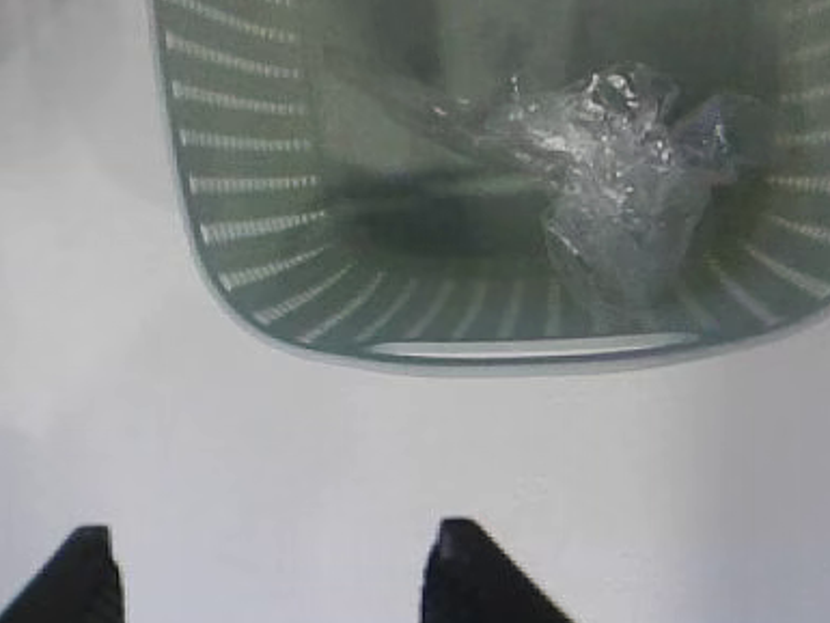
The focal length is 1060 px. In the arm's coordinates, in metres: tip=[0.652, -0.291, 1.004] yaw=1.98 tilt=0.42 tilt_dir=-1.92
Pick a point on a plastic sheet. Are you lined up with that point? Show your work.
Plastic sheet: at (606, 156)
Where the gripper would land: (416, 377)
Offset right in the image ≈ 0.037 m
Offset up in the image ≈ 0.047 m
Image right, in the arm's axes = (cos(yaw), sin(yaw)) = (cos(1.98), sin(1.98)) = (-0.398, 0.917)
Image up, in the arm's axes = (-sin(yaw), cos(yaw)) = (-0.917, -0.398)
Move = offset right · image right + offset up · image up = 0.037 · (-0.398, 0.917) + 0.047 · (-0.917, -0.398) = (-0.058, 0.015) m
New position = tip + move = (0.652, -0.291) + (-0.058, 0.015) = (0.594, -0.276) m
Distance to move = √((-0.058)² + 0.015²) = 0.060 m
Lined up (within 0.02 m)? 0.060 ≥ 0.02, so no
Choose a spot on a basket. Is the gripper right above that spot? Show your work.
Basket: at (231, 177)
Where the gripper would land: (416, 377)
Offset right in the image ≈ -0.052 m
Offset up in the image ≈ 0.042 m
Image right, in the arm's axes = (cos(yaw), sin(yaw)) = (cos(1.98), sin(1.98)) = (-0.398, 0.917)
Image up, in the arm's axes = (-sin(yaw), cos(yaw)) = (-0.917, -0.398)
Move = offset right · image right + offset up · image up = -0.052 · (-0.398, 0.917) + 0.042 · (-0.917, -0.398) = (-0.018, -0.064) m
New position = tip + move = (0.652, -0.291) + (-0.018, -0.064) = (0.634, -0.355) m
Distance to move = √((-0.018)² + (-0.064)²) = 0.066 m
Lined up (within 0.02 m)? 0.066 ≥ 0.02, so no
